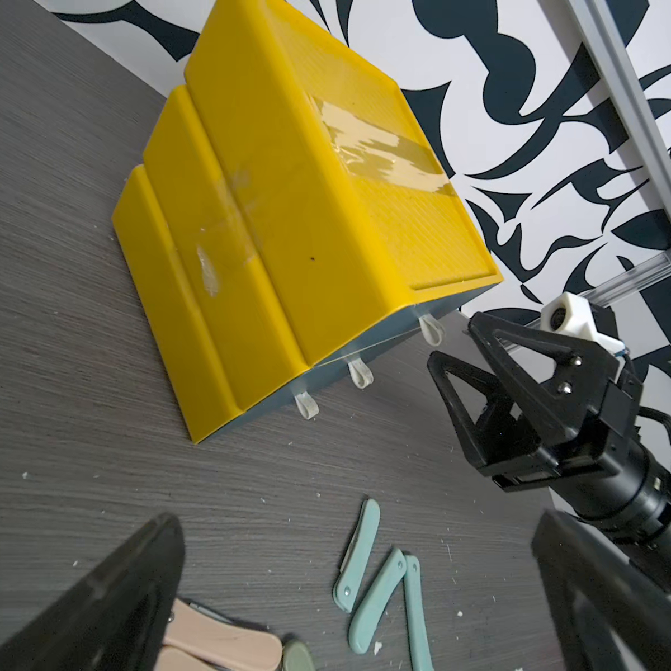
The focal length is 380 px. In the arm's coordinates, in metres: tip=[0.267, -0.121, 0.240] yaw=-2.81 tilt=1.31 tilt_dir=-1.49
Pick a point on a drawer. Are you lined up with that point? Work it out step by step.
Drawer: pixel (300, 232)
Where the gripper would land if it went straight down: (87, 620)
Offset right in the picture ≈ -0.010 m, after correcting for the viewing angle (in raw pixels, the point is right of the landing spot)
Offset up in the picture ≈ 0.144 m
Picture right, in the arm's axes = (cos(yaw), sin(yaw)) = (cos(-2.81), sin(-2.81)) = (-0.946, -0.326)
Picture up, in the arm's axes = (-sin(yaw), cos(yaw)) = (0.326, -0.946)
Move = offset right · picture right + offset up · picture up = -0.010 · (-0.946, -0.326) + 0.144 · (0.326, -0.946) = (0.056, -0.133) m
Goal = tip + move = (0.267, -0.121) + (0.056, -0.133) = (0.323, -0.254) m
Length of the move = √(0.056² + (-0.133)²) = 0.144 m
Lined up (within 0.02 m)? 0.144 ≥ 0.02, so no
